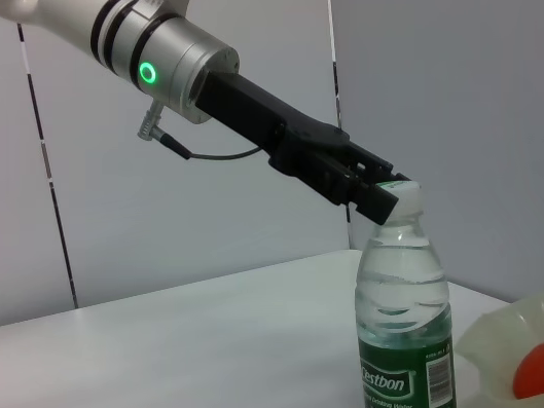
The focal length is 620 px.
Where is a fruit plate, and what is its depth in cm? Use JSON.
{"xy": [503, 335], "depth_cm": 46.1}
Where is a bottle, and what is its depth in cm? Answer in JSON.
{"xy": [402, 291], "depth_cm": 37.1}
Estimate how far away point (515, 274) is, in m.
0.65
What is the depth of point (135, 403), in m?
0.53
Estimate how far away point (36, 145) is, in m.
0.78
